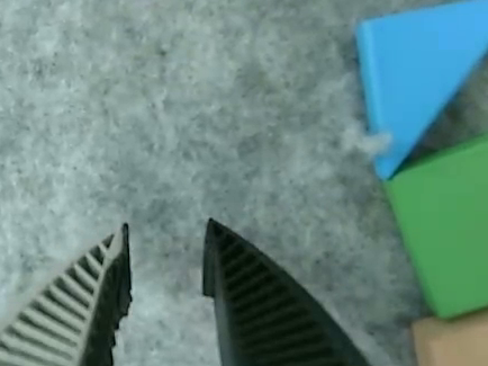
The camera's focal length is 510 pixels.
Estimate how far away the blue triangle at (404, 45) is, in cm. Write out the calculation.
Real span ≈ 2.3 cm
Opposite edges: (371, 19), (459, 88)
Apparent span = √((459 − 371)² + (88 − 19)²) = 112 px
Distance from the camera = focal length × real span ÷ apparent span = 510 × 2.3 ÷ 112 = 10.5 cm
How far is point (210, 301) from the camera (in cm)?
12.9
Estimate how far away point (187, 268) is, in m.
0.129
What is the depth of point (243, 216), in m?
0.125
